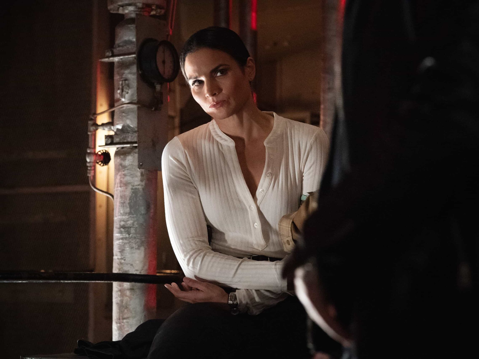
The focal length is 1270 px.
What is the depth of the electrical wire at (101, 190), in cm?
369.0
